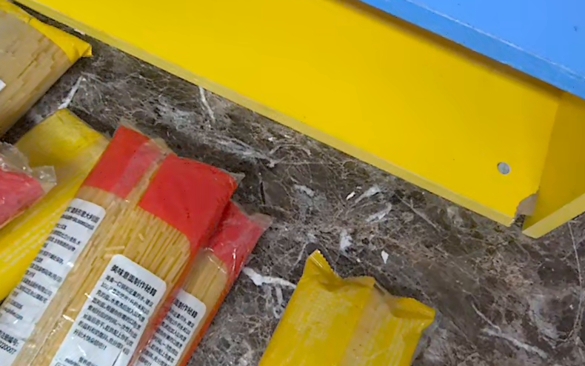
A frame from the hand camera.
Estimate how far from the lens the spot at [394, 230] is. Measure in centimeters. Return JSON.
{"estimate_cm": 37.7}
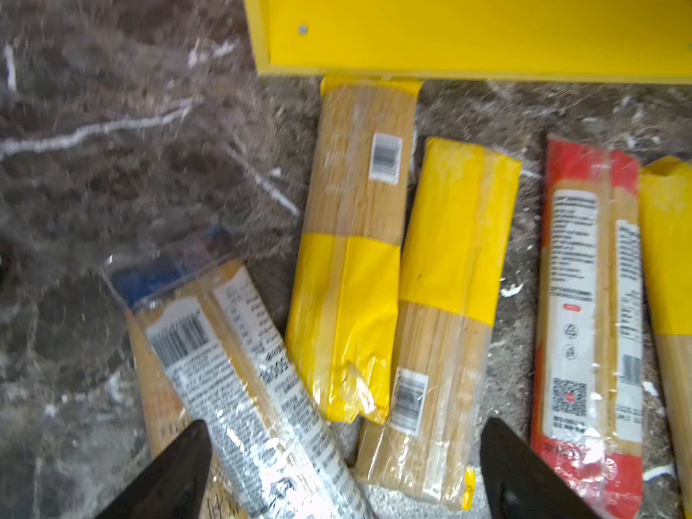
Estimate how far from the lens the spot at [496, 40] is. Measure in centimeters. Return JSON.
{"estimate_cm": 33.3}
